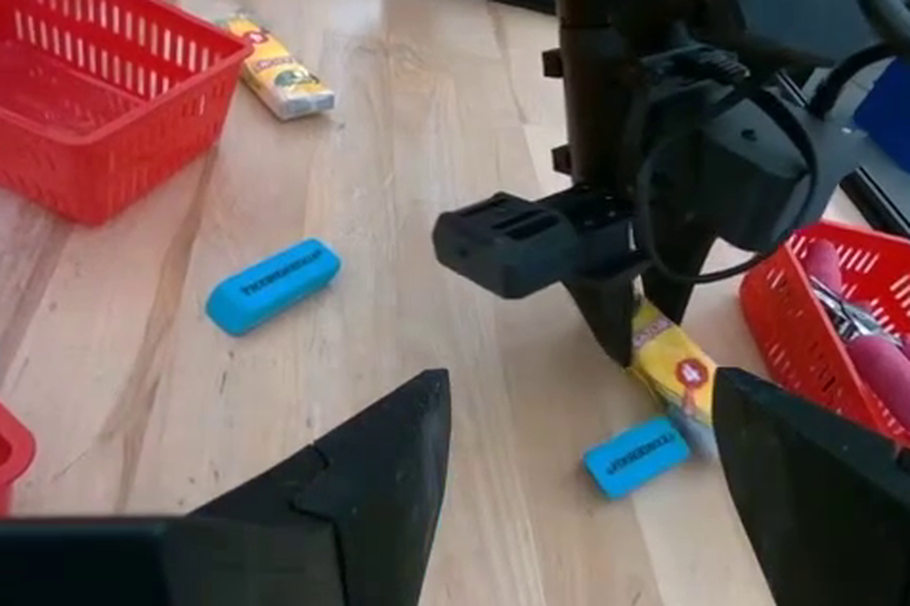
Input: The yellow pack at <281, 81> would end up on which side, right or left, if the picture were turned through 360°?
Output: left
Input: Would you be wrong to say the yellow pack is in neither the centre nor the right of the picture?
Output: no
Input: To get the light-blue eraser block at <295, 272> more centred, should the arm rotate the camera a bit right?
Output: no
